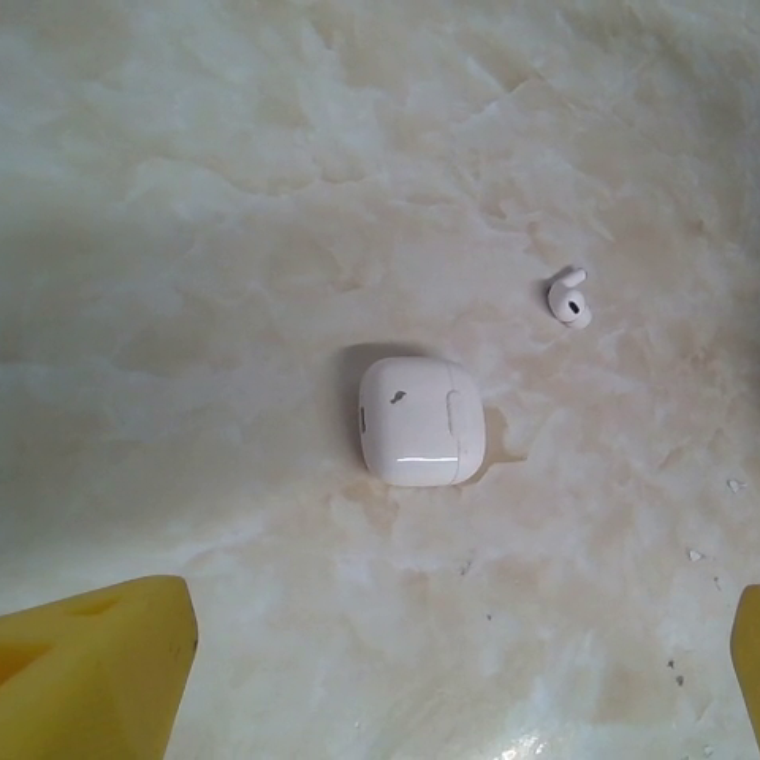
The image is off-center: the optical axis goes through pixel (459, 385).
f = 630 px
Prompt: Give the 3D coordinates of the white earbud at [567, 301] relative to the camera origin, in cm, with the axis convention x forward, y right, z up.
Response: (28.0, 4.8, 3.7)

